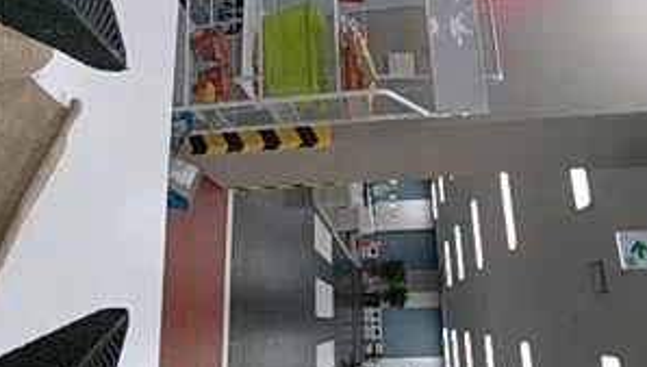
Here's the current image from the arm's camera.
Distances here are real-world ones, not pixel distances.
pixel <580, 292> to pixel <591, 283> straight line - 0.26 metres
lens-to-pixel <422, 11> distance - 2.44 metres
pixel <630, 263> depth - 2.84 metres
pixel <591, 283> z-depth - 4.01 metres
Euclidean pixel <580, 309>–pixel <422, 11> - 3.26 metres
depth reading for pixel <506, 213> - 6.63 metres
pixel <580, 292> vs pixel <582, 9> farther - Pixel <580, 292>
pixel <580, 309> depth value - 4.25 metres
